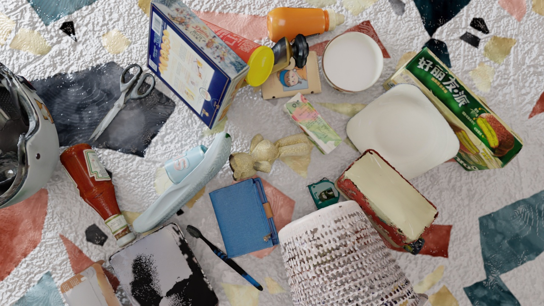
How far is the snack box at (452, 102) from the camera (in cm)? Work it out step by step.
Opposite edges: (402, 65), (504, 166)
Real size ~ 26.0 cm
Apparent size = sqrt((504 - 402)**2 + (166 - 65)**2) = 144 px
Focal length ~ 390 px
Distance = focal length * real size / apparent size = 390 * 26.0 / 144 = 70.4 cm
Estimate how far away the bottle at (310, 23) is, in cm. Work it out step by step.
Opposite edges: (266, 24), (344, 19)
Real size ~ 14.9 cm
Apparent size = sqrt((344 - 266)**2 + (24 - 19)**2) = 78 px
Distance = focal length * real size / apparent size = 390 * 14.9 / 78 = 74.5 cm
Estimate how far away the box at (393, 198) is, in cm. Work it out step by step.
Opposite edges: (349, 165), (422, 234)
Real size ~ 17.8 cm
Apparent size = sqrt((422 - 349)**2 + (234 - 165)**2) = 100 px
Distance = focal length * real size / apparent size = 390 * 17.8 / 100 = 69.4 cm
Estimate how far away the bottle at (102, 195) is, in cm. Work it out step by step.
Opposite edges: (71, 145), (128, 243)
Real size ~ 21.1 cm
Apparent size = sqrt((128 - 71)**2 + (243 - 145)**2) = 113 px
Distance = focal length * real size / apparent size = 390 * 21.1 / 113 = 72.8 cm
